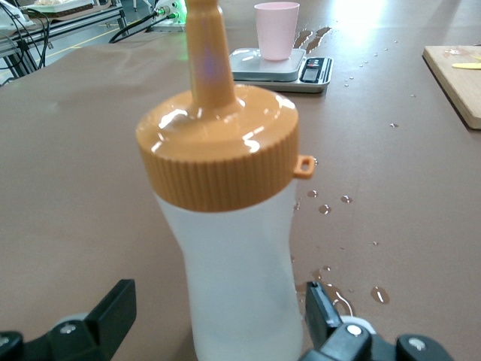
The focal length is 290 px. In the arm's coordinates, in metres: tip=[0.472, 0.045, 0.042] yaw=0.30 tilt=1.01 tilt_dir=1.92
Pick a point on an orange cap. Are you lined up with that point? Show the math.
Orange cap: at (219, 143)
Going straight down, the gripper lands at: (223, 287)
Gap right in the picture: about 0.015 m
Gap up in the picture: about -0.027 m (as if seen from straight overhead; perspective puts the point's pixel above the landing spot)
Picture right, in the arm's axes = (cos(yaw), sin(yaw)) = (cos(0.30), sin(0.30)) = (0.955, 0.296)
Picture up, in the arm's axes = (-sin(yaw), cos(yaw)) = (-0.296, 0.955)
Move = gap right * picture right + gap up * picture up = 0.015 * (0.955, 0.296) + (-0.027) * (-0.296, 0.955) = (0.022, -0.021) m
New position = tip + move = (0.472, 0.045) + (0.022, -0.021) = (0.494, 0.024) m
Length of the move = sqrt(0.022^2 + (-0.021)^2) = 0.030 m
Lined up (within 0.02 m)? 0.030 >= 0.02, so no
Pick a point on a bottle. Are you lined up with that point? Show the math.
Bottle: at (224, 163)
Going straight down, the gripper lands at: (223, 287)
Gap right in the picture: about 0.016 m
Gap up in the picture: about -0.030 m (as if seen from straight overhead; perspective puts the point's pixel above the landing spot)
Picture right, in the arm's axes = (cos(yaw), sin(yaw)) = (cos(0.30), sin(0.30)) = (0.955, 0.296)
Picture up, in the arm's axes = (-sin(yaw), cos(yaw)) = (-0.296, 0.955)
Move = gap right * picture right + gap up * picture up = 0.016 * (0.955, 0.296) + (-0.030) * (-0.296, 0.955) = (0.024, -0.024) m
New position = tip + move = (0.472, 0.045) + (0.024, -0.024) = (0.496, 0.021) m
Length of the move = sqrt(0.024^2 + (-0.024)^2) = 0.034 m
Lined up (within 0.02 m)? 0.034 >= 0.02, so no
